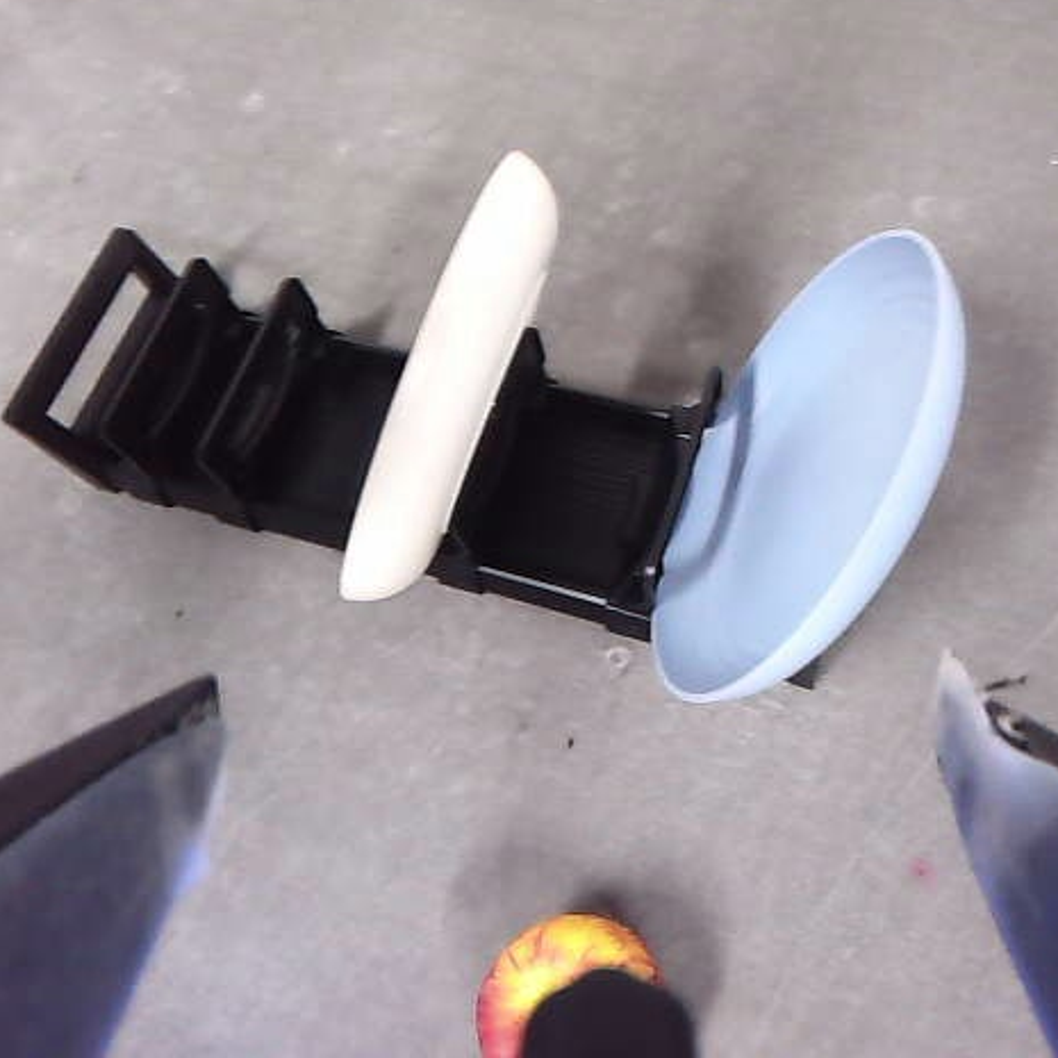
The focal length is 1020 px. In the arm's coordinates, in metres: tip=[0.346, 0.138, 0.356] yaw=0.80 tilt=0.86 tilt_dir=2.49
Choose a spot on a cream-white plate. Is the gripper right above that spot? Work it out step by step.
Cream-white plate: pixel (456, 376)
Going straight down, the gripper lands at: (687, 938)
Gap right in the image ≈ -0.066 m
Gap up in the image ≈ 0.160 m
Image right, in the arm's axes = (cos(yaw), sin(yaw)) = (cos(0.80), sin(0.80)) = (0.697, 0.717)
Image up, in the arm's axes = (-sin(yaw), cos(yaw)) = (-0.717, 0.697)
Move = gap right · image right + gap up · image up = -0.066 · (0.697, 0.717) + 0.160 · (-0.717, 0.697) = (-0.161, 0.064) m
New position = tip + move = (0.346, 0.138) + (-0.161, 0.064) = (0.185, 0.202) m
Distance to move = √((-0.161)² + 0.064²) = 0.173 m
Lined up (within 0.02 m)? 0.173 ≥ 0.02, so no
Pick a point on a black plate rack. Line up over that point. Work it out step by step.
Black plate rack: pixel (235, 401)
Going straight down, the gripper lands at: (687, 938)
Gap right in the image ≈ -0.213 m
Gap up in the image ≈ 0.241 m
Image right, in the arm's axes = (cos(yaw), sin(yaw)) = (cos(0.80), sin(0.80)) = (0.697, 0.717)
Image up, in the arm's axes = (-sin(yaw), cos(yaw)) = (-0.717, 0.697)
Move = gap right · image right + gap up · image up = -0.213 · (0.697, 0.717) + 0.241 · (-0.717, 0.697) = (-0.321, 0.015) m
New position = tip + move = (0.346, 0.138) + (-0.321, 0.015) = (0.025, 0.153) m
Distance to move = √((-0.321)² + 0.015²) = 0.321 m
Lined up before moving (within 0.02 m)? 0.321 ≥ 0.02, so no
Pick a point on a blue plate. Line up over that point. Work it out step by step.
Blue plate: pixel (813, 469)
Going straight down, the gripper lands at: (687, 938)
Gap right in the image ≈ 0.062 m
Gap up in the image ≈ 0.176 m
Image right, in the arm's axes = (cos(yaw), sin(yaw)) = (cos(0.80), sin(0.80)) = (0.697, 0.717)
Image up, in the arm's axes = (-sin(yaw), cos(yaw)) = (-0.717, 0.697)
Move = gap right · image right + gap up · image up = 0.062 · (0.697, 0.717) + 0.176 · (-0.717, 0.697) = (-0.083, 0.167) m
New position = tip + move = (0.346, 0.138) + (-0.083, 0.167) = (0.263, 0.305) m
Distance to move = √((-0.083)² + 0.167²) = 0.186 m
Lined up before moving (within 0.02 m)? 0.186 ≥ 0.02, so no
